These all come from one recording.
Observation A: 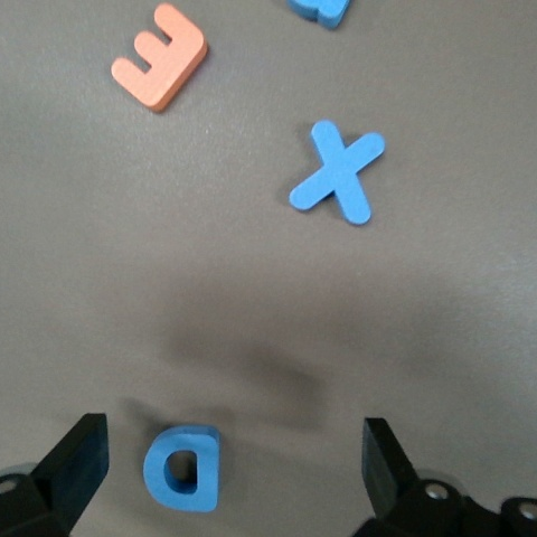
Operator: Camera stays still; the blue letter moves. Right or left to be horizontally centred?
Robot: right
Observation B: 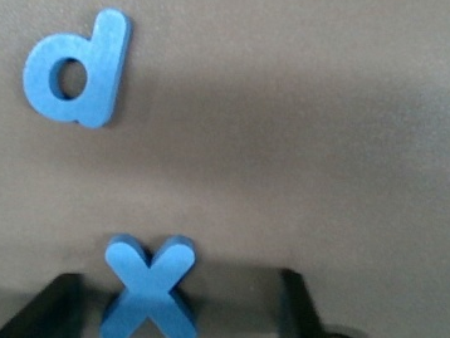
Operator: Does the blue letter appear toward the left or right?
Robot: left
